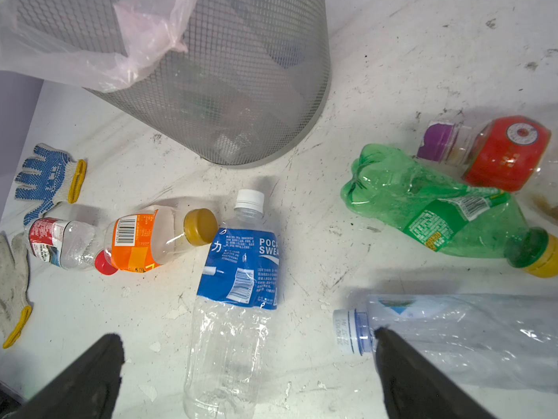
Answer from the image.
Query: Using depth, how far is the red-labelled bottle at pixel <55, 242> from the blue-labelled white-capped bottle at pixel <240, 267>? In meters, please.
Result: 0.311 m
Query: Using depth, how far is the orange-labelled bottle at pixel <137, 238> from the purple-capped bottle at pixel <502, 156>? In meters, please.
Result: 0.374 m
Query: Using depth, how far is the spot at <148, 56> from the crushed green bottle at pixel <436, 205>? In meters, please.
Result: 0.232 m
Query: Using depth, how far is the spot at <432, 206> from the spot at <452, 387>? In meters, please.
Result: 0.189 m
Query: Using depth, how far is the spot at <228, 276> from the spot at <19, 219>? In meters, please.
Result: 0.521 m
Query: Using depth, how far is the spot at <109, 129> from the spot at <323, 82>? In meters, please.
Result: 0.383 m
